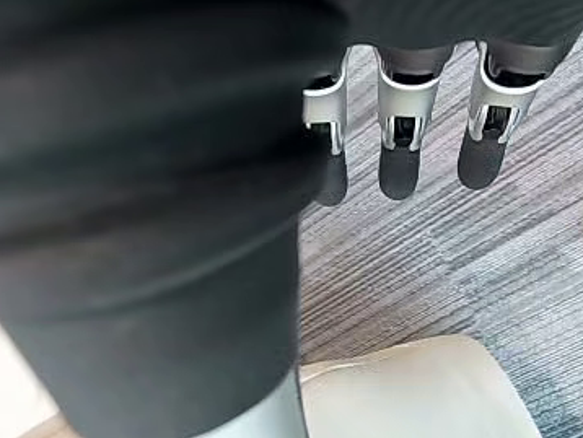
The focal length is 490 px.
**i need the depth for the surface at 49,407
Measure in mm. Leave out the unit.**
527

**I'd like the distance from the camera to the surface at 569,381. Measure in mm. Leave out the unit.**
494

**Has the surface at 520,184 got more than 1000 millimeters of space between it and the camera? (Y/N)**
N.

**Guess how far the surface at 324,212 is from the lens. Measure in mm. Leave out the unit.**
670

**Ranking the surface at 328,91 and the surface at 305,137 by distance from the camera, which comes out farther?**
surface at 328,91

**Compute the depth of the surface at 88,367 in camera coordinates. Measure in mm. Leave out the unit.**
67

